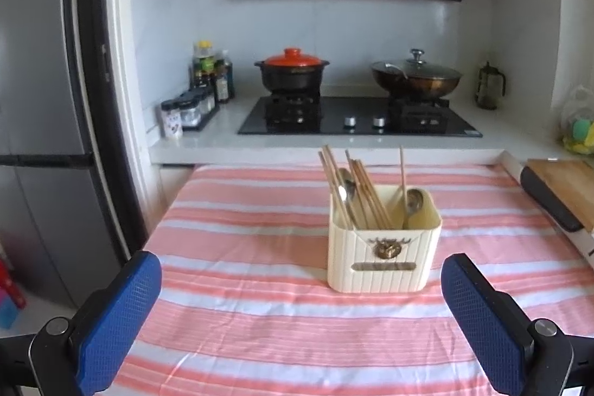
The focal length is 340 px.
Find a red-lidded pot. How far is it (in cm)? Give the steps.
Location: (288, 73)
Endpoints: (261, 70), (322, 71)
Size in pixels = √((322 − 261)² + (71 − 70)²) = 61 px
Real size ≈ 19.8 cm
Distance from the camera = focal length × real size / size in pixels = 340 × 19.8 / 61 = 110.4 cm
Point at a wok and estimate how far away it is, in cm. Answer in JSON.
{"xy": [412, 78], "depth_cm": 94.6}
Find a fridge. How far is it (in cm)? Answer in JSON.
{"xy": [62, 215], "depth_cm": 95.1}
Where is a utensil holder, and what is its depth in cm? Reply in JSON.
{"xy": [366, 259], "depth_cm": 45.2}
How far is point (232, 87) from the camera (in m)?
1.34
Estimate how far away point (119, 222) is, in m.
0.93
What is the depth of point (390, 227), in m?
0.51
